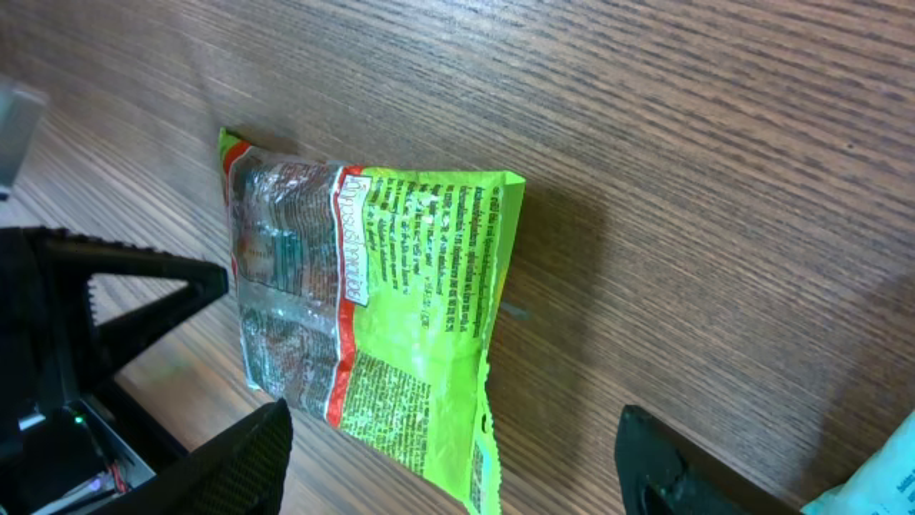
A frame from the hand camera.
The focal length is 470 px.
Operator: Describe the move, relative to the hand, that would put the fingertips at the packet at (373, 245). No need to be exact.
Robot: The packet at (373, 245) is 1 in to the left, 0 in up and 3 in forward.
